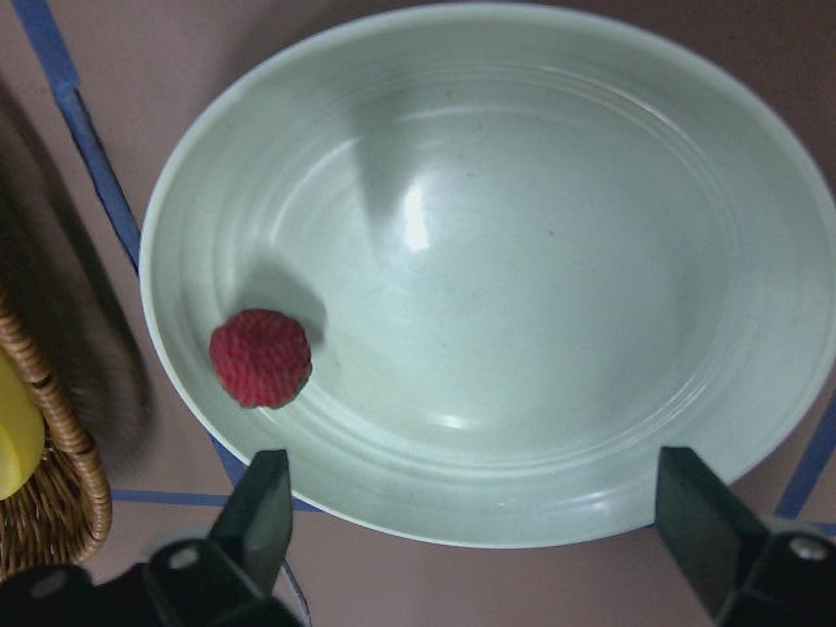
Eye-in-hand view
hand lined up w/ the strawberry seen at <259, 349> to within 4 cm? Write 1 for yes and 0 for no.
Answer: 0
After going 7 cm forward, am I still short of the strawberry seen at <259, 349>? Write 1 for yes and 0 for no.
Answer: 0
